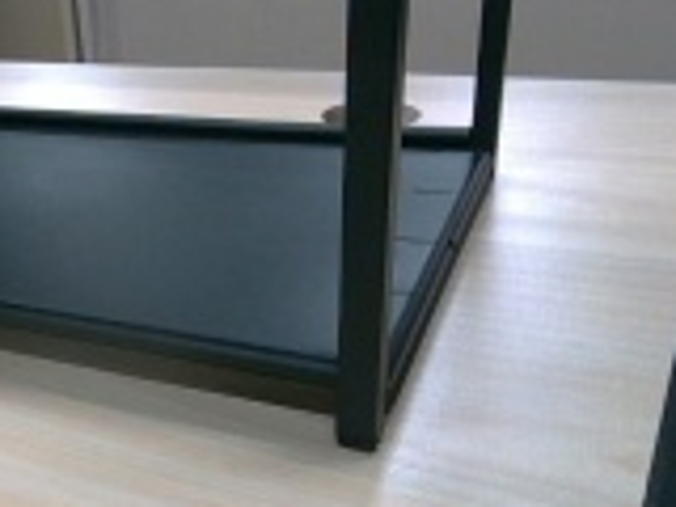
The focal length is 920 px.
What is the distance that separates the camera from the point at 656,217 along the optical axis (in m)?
0.25

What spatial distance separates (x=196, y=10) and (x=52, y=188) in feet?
3.27

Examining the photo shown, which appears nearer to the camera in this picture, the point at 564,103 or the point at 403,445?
the point at 403,445

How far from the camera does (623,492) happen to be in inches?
5.86

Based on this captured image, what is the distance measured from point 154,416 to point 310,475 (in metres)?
0.03

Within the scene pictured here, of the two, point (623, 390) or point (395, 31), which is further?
point (623, 390)

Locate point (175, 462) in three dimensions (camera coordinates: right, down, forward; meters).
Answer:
(-0.026, 0.034, 0.147)

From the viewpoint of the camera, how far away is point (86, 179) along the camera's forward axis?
24.3 centimetres

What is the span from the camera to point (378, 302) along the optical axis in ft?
0.46

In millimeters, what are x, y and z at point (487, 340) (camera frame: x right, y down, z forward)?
(27, 17, 189)

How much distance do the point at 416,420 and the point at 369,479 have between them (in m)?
0.02

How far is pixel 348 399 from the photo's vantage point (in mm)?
148

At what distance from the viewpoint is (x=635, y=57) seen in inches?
42.97

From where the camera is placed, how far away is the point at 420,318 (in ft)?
0.59

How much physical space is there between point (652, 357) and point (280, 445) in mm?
74

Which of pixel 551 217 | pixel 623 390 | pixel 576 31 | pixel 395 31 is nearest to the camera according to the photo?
pixel 395 31

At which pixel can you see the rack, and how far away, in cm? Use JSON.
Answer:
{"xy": [107, 221], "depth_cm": 21.7}

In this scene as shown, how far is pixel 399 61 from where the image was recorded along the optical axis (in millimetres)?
125
